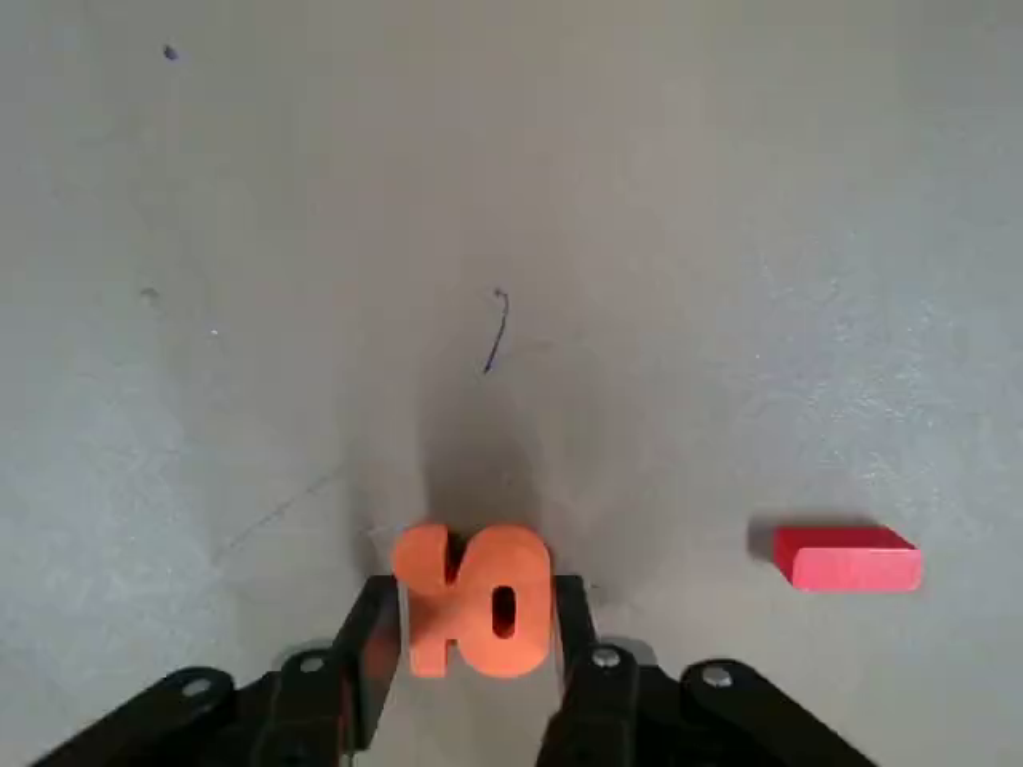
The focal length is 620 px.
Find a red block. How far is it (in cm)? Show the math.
Location: (819, 558)
Edge pixels: (847, 528), (847, 590)
Size in the image = 590 − 528 = 62 px
Physical size ≈ 1.6 cm
Depth = focal length × physical size ÷ size in the image = 620 × 1.6 ÷ 62 = 16.0 cm
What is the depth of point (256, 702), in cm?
10.3
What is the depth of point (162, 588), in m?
0.167
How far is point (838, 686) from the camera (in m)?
0.170
